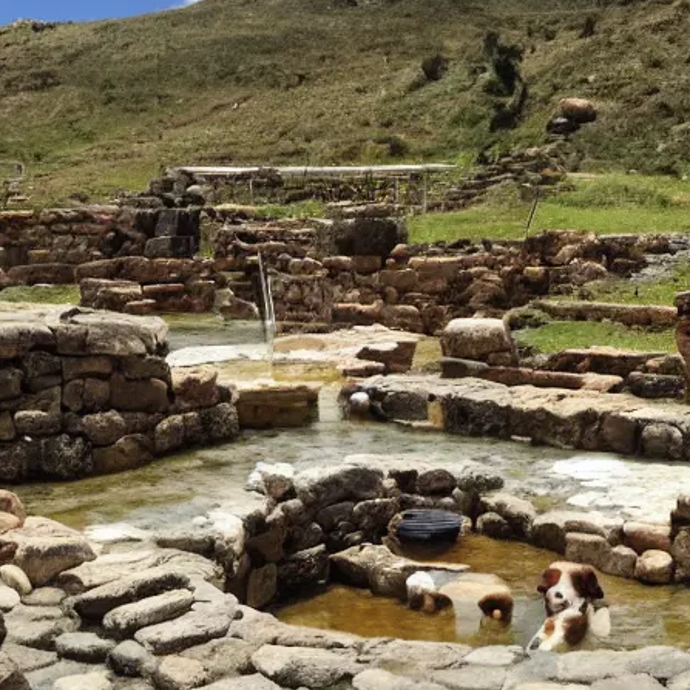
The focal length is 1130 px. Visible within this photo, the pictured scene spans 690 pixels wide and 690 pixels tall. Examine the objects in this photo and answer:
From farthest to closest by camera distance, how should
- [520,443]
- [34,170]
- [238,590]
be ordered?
1. [34,170]
2. [520,443]
3. [238,590]

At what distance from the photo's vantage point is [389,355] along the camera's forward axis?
42.5 ft

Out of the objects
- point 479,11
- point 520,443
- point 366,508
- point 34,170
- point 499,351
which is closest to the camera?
point 366,508

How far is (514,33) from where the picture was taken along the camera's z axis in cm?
5805

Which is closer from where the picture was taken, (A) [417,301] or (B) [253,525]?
(B) [253,525]

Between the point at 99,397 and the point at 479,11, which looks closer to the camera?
the point at 99,397

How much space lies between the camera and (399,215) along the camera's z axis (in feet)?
82.6

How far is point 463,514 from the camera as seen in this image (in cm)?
797

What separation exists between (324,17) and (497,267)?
55.7 meters

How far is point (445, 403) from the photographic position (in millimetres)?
10178

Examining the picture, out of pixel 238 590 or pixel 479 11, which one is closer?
pixel 238 590

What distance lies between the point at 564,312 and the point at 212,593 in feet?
36.6

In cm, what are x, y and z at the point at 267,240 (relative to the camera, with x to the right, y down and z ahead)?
(-144, -195, 2131)

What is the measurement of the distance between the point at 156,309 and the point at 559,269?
686cm

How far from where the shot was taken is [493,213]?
81.7ft

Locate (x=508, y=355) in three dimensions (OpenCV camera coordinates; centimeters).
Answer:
(179, 12, 1232)

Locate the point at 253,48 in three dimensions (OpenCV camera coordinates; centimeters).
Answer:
(-482, -1574, 6122)

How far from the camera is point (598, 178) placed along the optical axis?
28596 millimetres

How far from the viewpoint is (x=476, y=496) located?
7.97m

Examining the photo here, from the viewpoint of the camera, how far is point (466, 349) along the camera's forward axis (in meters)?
12.2

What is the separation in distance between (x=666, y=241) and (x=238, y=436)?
12.3m

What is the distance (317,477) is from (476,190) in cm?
2179

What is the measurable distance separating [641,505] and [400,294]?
35.4 ft
